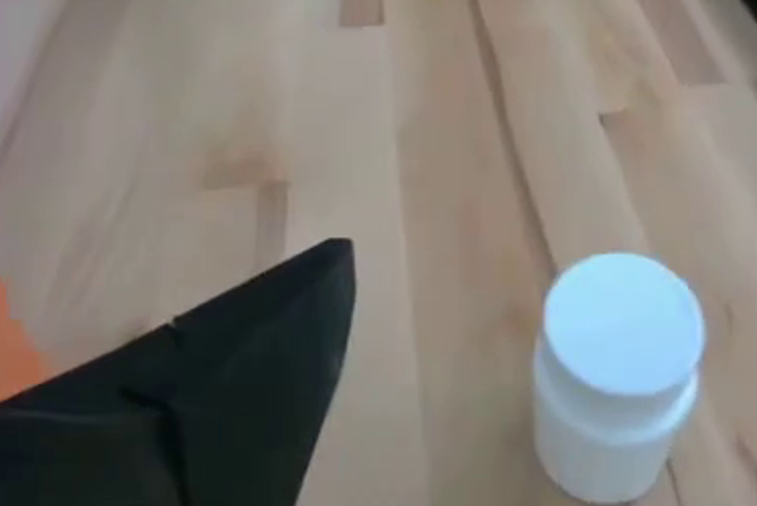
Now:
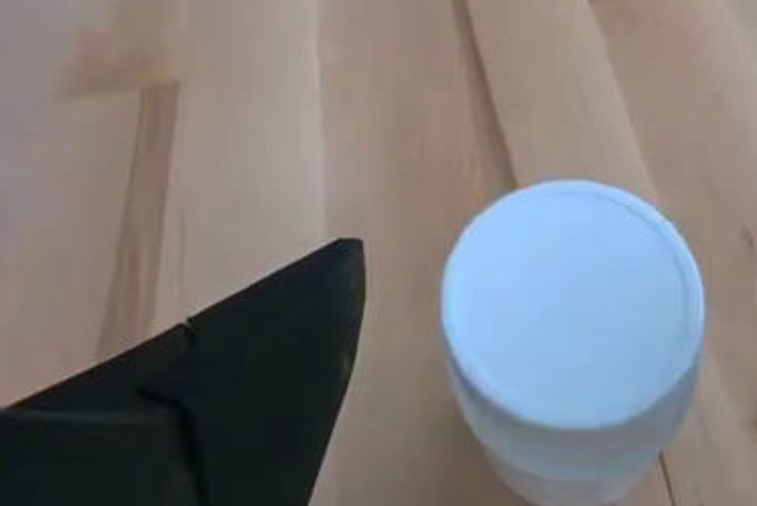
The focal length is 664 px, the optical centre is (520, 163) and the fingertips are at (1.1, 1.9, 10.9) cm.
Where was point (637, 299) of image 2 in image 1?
[664, 323]
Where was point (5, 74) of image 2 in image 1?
[147, 170]
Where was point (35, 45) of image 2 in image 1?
[170, 148]
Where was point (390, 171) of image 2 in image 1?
[456, 254]
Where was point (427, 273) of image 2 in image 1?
[487, 330]
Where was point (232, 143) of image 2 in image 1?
[333, 229]
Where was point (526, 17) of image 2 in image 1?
[557, 139]
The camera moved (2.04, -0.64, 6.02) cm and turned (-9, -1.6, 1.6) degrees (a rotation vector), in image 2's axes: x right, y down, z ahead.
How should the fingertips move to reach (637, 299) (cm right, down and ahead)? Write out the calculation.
In image 1: (664, 323)
Lens distortion: small
Without the rotation = (664, 323) rotated by (9, 1.6, -1.6) degrees = (683, 212)
Shift in y = 212 − 299 = -87 px
Pixels from centre = 212 − 163 = 49 px
Depth = (focal length × move down − pixels from centre × move ahead) ÷ shift = (664 × (-0.64) − 49 × 6.02) ÷ (-87) = (-424.96 − 294.98) ÷ (-87) = -719.94 ÷ (-87) = 8.3 cm
Right of the camera = (x − centre x) × depth ÷ focal length = (637 − 520) × 8.3 ÷ 664 = 1.5 cm
Down from the camera = (y − centre y) × depth ÷ focal length = (299 − 163) × 8.3 ÷ 664 = 1.7 cm
From the fingertips = (right, down, depth) − fingertips = (1.5, 1.7, 8.3) − (1.1, 1.9, 10.9) = (0.4, -0.2, -2.6) cm
Is that point where the fingertips would close? maybe
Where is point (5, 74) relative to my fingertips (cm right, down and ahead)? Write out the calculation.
In image 1: (147, 170)
Lens distortion: small
Without the rotation = (147, 170) rotated by (9, 1.6, -1.6) degrees = (167, 76)
Shift in x = 167 − 5 = 162 px
Pixels from centre = 167 − 520 = -353 px
Depth = (focal length × move right − pixels from centre × move ahead) ÷ shift = (664 × 2.04 − (-353) × 6.02) ÷ 162 = (1354.56 − (-2125.06)) ÷ 162 = 3479.62 ÷ 162 = 21.5 cm
Right of the camera ≈ -16.9 cm
Down from the camera ≈ -2.9 cm
From the fingertips = (right, down, depth) − fingertips = (-16.9, -2.9, 21.5) − (1.1, 1.9, 10.9) = (-18.0, -4.8, 10.6) cm
Is that point where the fingertips would close? no
